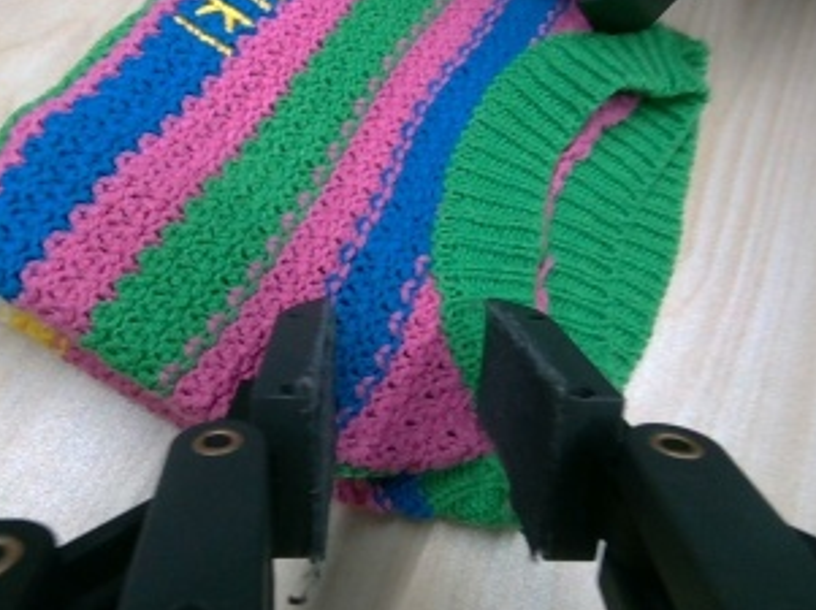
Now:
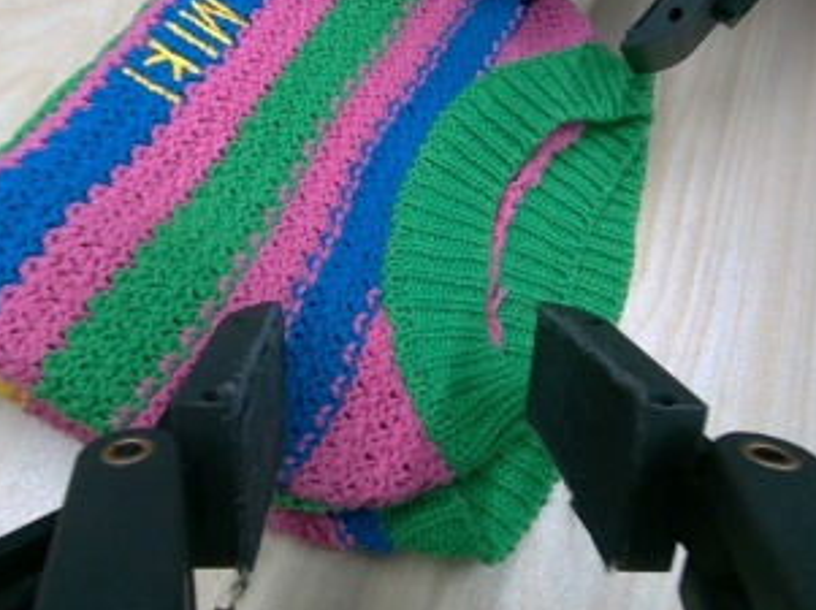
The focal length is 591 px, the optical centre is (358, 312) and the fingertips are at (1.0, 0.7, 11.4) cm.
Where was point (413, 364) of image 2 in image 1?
[461, 335]
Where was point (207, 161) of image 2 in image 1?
[257, 115]
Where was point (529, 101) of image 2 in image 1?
[586, 68]
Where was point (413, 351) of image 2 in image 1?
[461, 321]
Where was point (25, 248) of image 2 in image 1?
[75, 195]
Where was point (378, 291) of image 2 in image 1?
[427, 258]
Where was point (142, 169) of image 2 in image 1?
[192, 120]
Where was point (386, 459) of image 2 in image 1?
[429, 426]
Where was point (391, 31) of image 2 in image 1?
out of view
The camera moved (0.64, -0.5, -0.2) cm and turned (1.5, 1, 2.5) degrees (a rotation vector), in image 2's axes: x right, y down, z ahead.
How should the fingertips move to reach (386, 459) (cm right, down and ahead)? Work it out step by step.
Same point in image 1: (429, 426)
Lens distortion: small
With the camera's turn undone = (429, 426) rotated by (-1.5, -1, -2.5) degrees = (424, 439)
Parallax in x = 424 - 386 = 38 px
Pixels from centre = 424 - 358 = 66 px
Depth = (focal length * move right - pixels from centre * move ahead) / parallax = (591 * 0.64 - 66 * (-0.2)) / 38 = (378.24 - (-13.2)) / 38 = 391.44 / 38 = 10.3 cm
Right of the camera = (x - centre x) * depth / focal length = (386 - 358) * 10.3 / 591 = 0.5 cm
Down from the camera = (y - centre y) * depth / focal length = (459 - 312) * 10.3 / 591 = 2.6 cm
Offset = (right, down, depth) - fingertips = (0.5, 2.6, 10.3) - (1.0, 0.7, 11.4) = (-0.5, 1.9, -1.1) cm
Between the fingers? maybe
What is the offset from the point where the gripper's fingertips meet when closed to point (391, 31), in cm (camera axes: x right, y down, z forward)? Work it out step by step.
Same point in image 1: out of view, so can't triangulate
Estimated depth: about 15.1 cm
Right of the camera = (x - centre x) * depth / focal length = (391 - 358) * 15.1 / 591 = 0.8 cm
Down from the camera = (y - centre y) * depth / focal length = (31 - 312) * 15.1 / 591 = -7.2 cm
Offset = (right, down, depth) - fingertips = (0.8, -7.2, 15.1) - (1.0, 0.7, 11.4) = (-0.2, -7.9, 3.7) cm
Between the fingers? no
